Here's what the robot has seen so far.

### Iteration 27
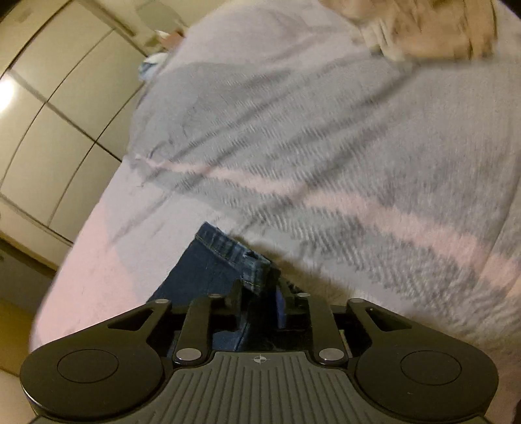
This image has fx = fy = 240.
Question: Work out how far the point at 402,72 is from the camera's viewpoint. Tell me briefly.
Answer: Somewhere near 257 millimetres.

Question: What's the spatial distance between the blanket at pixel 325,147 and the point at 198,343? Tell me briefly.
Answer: 278 millimetres

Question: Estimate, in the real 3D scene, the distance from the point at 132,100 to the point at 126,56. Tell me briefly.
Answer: Looks like 397 millimetres.

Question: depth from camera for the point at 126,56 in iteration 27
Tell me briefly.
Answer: Around 1401 millimetres.

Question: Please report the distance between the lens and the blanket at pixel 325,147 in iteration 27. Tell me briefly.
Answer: Looks like 285 millimetres.


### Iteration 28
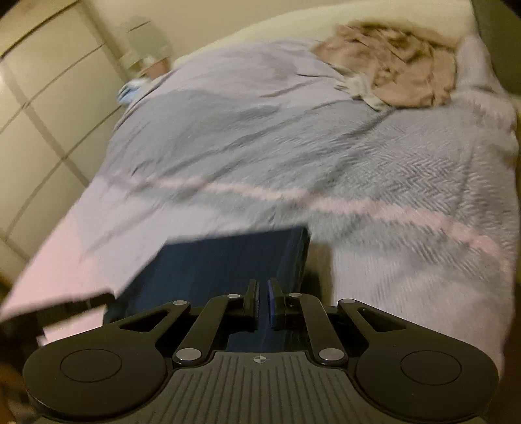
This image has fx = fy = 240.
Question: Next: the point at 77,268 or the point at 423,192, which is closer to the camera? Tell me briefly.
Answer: The point at 423,192 is closer to the camera.

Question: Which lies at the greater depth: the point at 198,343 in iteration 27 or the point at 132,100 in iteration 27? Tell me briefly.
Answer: The more distant is the point at 132,100 in iteration 27.

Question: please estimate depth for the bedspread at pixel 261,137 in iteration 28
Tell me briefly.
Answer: Around 516 millimetres.

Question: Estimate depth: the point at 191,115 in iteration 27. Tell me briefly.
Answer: It's about 539 millimetres away.

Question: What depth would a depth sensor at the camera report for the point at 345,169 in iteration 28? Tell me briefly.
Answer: Roughly 349 millimetres.

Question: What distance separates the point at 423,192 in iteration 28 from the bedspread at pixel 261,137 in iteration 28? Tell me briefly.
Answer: 361 millimetres

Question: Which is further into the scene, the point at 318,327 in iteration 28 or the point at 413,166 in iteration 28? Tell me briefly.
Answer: The point at 413,166 in iteration 28 sits farther back.

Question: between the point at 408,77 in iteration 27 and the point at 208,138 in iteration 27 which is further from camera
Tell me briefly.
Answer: I'd go with the point at 208,138 in iteration 27.

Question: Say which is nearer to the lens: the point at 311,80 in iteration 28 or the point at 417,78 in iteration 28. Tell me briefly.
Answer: The point at 417,78 in iteration 28, by the look of it.

